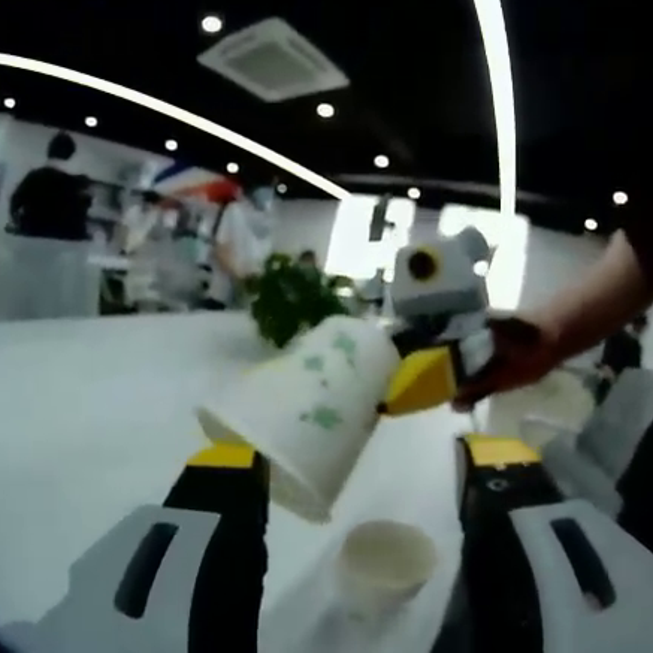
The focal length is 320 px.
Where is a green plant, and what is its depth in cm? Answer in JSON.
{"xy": [293, 298], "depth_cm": 80.7}
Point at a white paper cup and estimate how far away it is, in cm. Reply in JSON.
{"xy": [389, 556], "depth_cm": 18.7}
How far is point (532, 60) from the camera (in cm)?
162.4
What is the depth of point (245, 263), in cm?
139.5
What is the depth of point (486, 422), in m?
0.699
